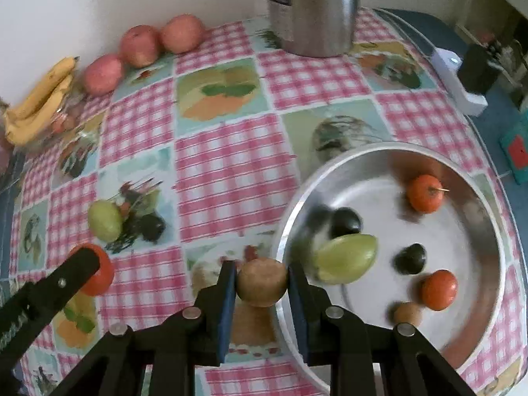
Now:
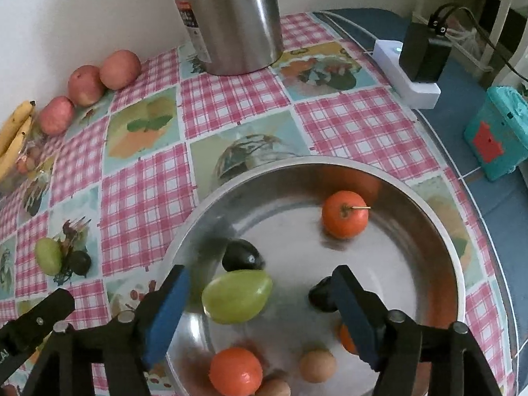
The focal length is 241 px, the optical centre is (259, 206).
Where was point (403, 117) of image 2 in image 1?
[458, 120]
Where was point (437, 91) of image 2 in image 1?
[484, 103]
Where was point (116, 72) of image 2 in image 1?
[182, 35]
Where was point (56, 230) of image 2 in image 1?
[110, 193]
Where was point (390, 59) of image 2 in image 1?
[449, 68]
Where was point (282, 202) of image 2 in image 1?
[374, 178]
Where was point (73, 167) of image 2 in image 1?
[132, 127]
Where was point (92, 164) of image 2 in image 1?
[160, 124]
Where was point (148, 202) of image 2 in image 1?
[239, 167]
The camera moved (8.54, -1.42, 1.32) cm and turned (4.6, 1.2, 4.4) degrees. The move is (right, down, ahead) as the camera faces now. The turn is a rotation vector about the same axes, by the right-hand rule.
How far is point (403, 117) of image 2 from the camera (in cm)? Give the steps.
In image 1: (458, 120)
Lens distortion: too large to triangulate
Estimated depth ≈ 21.7 cm
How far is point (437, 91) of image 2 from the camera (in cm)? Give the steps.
In image 1: (484, 103)
Lens distortion: too large to triangulate
Estimated depth ≈ 19.6 cm
